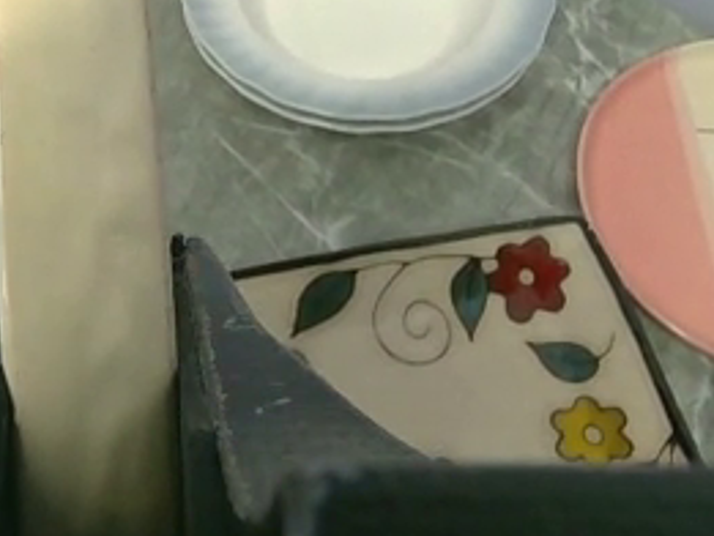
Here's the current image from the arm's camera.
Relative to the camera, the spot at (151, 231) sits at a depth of 3.6 inches.
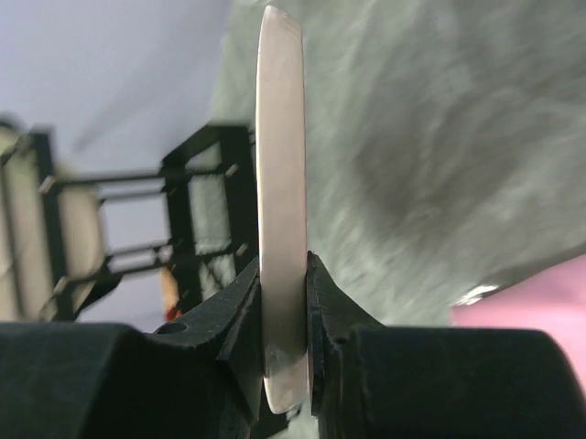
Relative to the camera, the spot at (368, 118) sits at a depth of 12.2 inches.
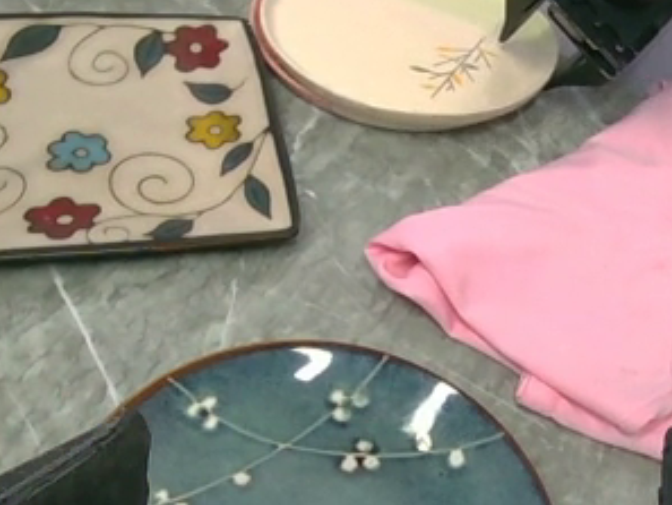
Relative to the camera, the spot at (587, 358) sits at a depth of 18.2 inches.
